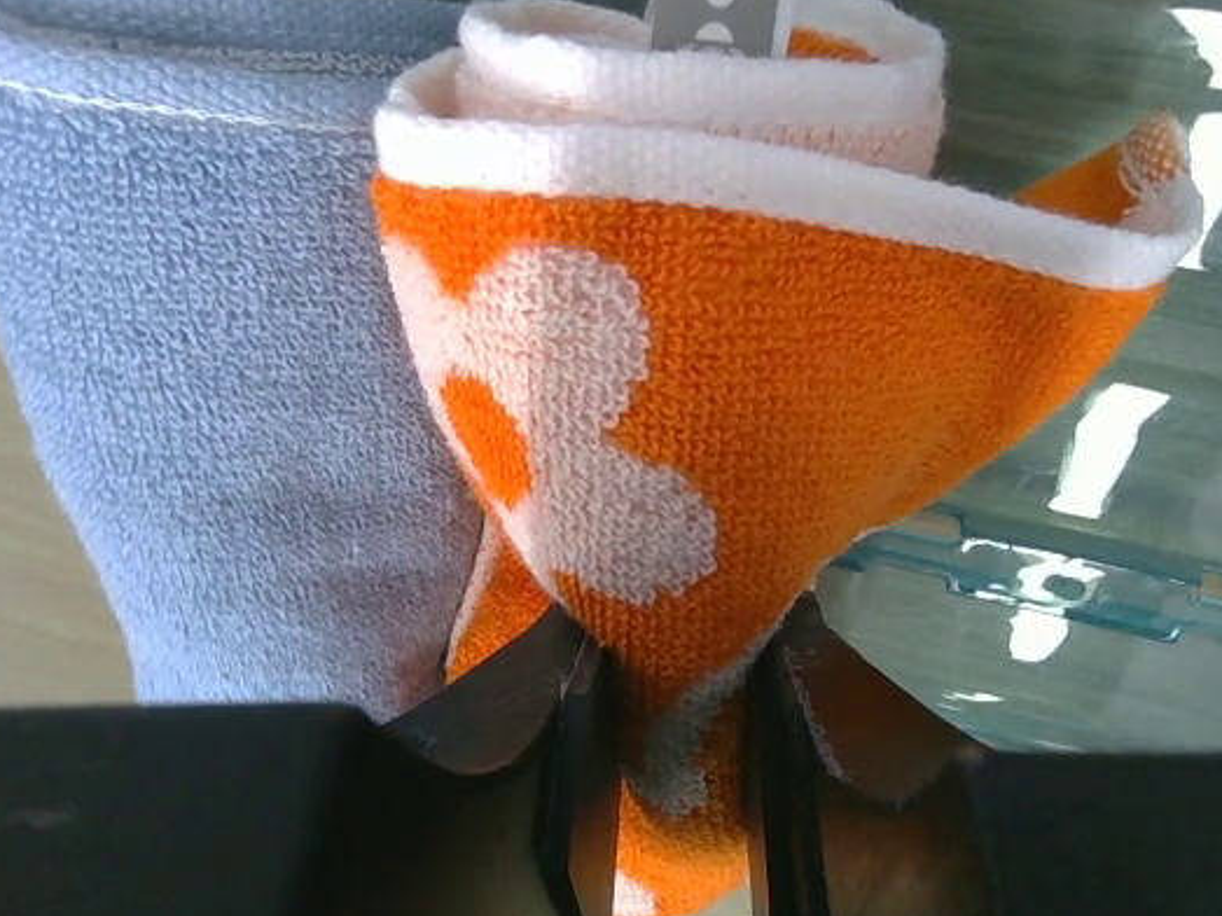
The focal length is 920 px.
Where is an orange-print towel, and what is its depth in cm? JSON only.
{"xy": [716, 342], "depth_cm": 8.3}
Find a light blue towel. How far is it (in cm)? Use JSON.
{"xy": [162, 139], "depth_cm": 10.4}
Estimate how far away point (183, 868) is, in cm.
3.1
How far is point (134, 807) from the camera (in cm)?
3.2
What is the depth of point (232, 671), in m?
0.141
